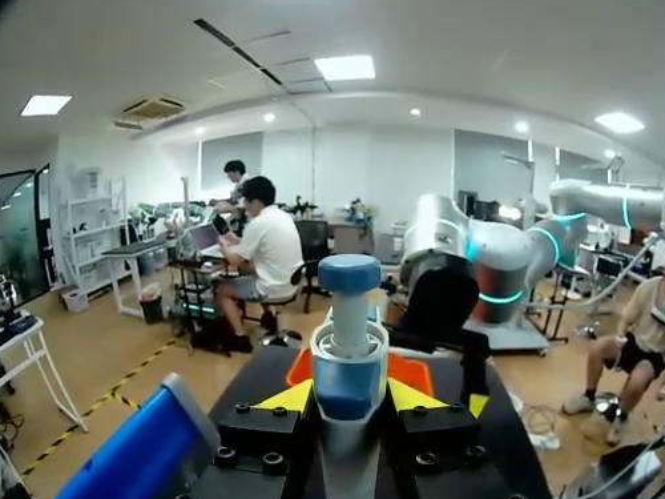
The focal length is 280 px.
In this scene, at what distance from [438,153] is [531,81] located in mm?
2704

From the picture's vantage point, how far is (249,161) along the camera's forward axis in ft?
18.013

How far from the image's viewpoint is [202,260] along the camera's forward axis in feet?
6.382

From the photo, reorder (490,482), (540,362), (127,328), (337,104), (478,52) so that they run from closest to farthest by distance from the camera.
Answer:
1. (490,482)
2. (540,362)
3. (478,52)
4. (127,328)
5. (337,104)

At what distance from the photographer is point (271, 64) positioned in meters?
2.504

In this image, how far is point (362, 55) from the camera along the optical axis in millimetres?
2349

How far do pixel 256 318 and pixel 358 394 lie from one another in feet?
8.946

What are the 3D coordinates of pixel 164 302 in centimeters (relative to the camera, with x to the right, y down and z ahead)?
(-194.5, 56.6, 279.9)

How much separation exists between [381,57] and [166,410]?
3.112 meters

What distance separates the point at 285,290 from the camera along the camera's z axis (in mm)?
1977

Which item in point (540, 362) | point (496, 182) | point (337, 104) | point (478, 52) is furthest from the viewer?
point (496, 182)

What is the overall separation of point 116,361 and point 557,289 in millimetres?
5469

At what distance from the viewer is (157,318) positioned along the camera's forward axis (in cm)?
247.6

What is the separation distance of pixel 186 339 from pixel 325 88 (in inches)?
132.89

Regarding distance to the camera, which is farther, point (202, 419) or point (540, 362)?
point (540, 362)

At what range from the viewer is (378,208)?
16.948 ft

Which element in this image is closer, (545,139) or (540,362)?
(540,362)

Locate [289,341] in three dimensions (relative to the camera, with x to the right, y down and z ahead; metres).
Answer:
(-0.366, 0.761, 2.254)

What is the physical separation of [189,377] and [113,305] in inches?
86.02

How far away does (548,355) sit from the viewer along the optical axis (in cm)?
175.7

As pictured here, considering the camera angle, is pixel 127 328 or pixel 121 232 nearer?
pixel 127 328

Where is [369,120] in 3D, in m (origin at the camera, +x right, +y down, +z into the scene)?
(0.627, -2.335, 4.687)

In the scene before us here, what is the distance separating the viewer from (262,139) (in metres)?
5.357
